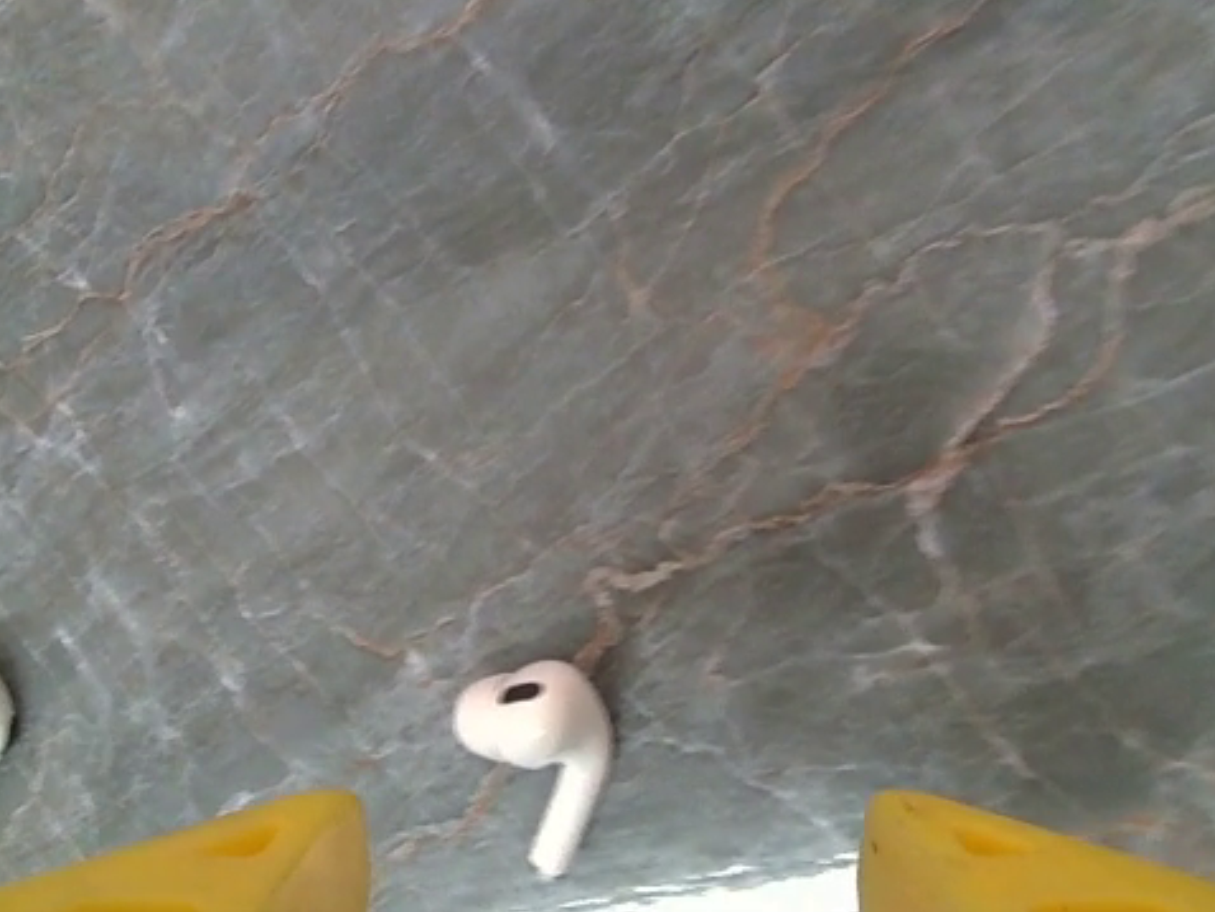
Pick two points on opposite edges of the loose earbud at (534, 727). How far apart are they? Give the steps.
Actual size ≈ 2.6 cm
Opposite edges: (502, 674), (588, 817)
Apparent size = √((588 - 502)² + (817 - 674)²) = 167 px
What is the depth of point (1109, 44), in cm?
12.6
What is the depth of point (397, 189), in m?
0.156
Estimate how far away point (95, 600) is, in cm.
17.6
